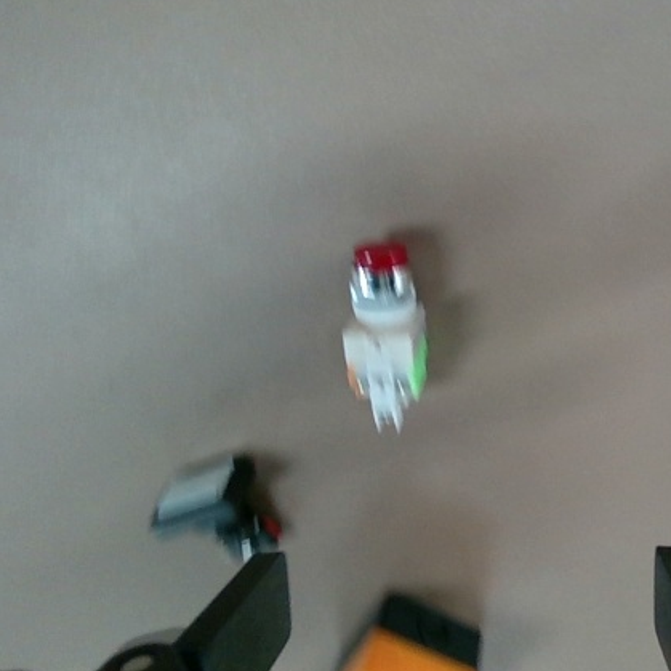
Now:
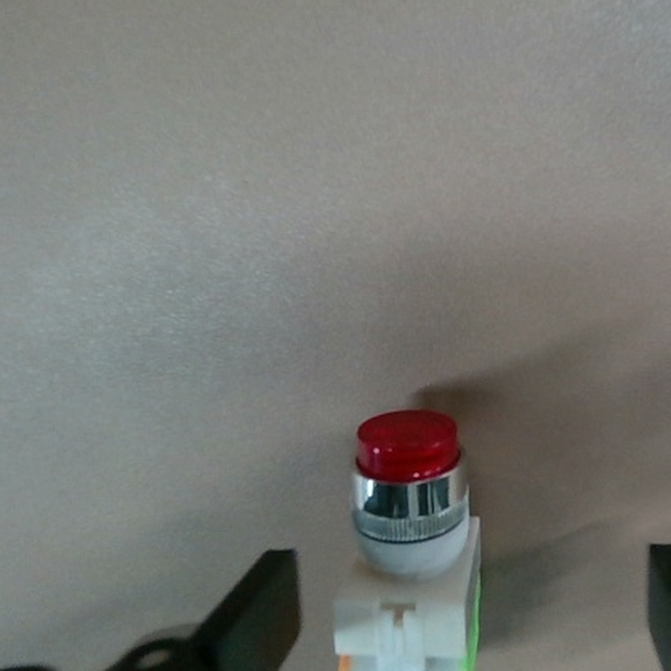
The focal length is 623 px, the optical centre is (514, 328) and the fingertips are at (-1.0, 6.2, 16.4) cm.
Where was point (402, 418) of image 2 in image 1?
[375, 244]
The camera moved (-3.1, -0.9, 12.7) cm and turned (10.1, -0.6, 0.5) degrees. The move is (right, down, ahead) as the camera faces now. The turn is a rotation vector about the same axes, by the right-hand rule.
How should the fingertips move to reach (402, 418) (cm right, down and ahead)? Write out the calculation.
Same point in image 1: (375, 244)
Lens distortion: small
Corrected for the turn = (375, 244) rotated by (-10.1, 0.6, -0.5) degrees = (383, 356)
Parallax in y = 356 - 418 = -62 px
Pixels from centre = 356 - 328 = 28 px
Depth = (focal length · move down - pixels from centre · move ahead) / parallax = (623 · (-0.9) - 28 · 12.7) / (-62) = (-560.7 - 355.6) / (-62) = -916.3 / (-62) = 14.8 cm
Right of the camera = (x - centre x) · depth / focal length = (402 - 514) · 14.8 / 623 = -2.7 cm
Down from the camera = (y - centre y) · depth / focal length = (418 - 328) · 14.8 / 623 = 2.1 cm
From the fingertips = (right, down, depth) - fingertips = (-2.7, 2.1, 14.8) - (-1.0, 6.2, 16.4) = (-1.7, -4.1, -1.6) cm
If I closed now, would that point be between the fingertips? no
